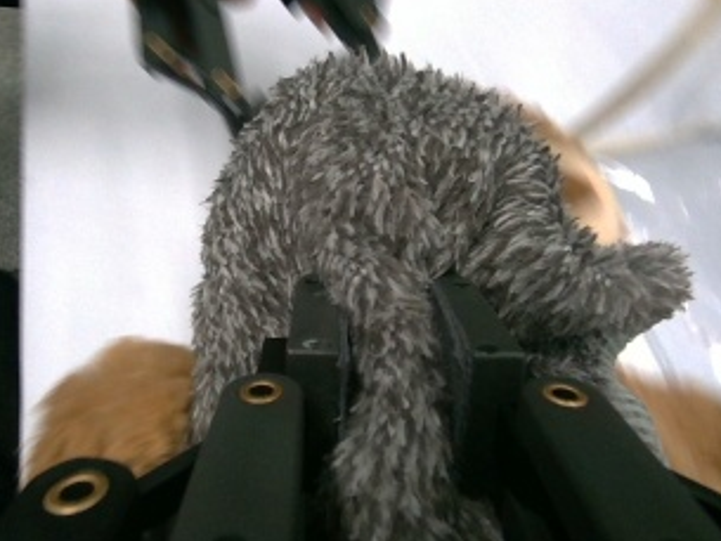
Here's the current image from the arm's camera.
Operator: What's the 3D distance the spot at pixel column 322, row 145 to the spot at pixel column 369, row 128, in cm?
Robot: 1 centimeter
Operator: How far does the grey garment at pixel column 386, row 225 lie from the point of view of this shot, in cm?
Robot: 9 centimeters
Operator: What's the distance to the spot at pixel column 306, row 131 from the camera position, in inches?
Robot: 4 inches
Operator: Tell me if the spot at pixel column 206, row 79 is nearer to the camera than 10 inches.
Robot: Yep
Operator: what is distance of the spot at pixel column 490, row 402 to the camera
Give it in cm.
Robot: 7 centimeters
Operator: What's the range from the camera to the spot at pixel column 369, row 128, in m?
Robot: 0.11 meters
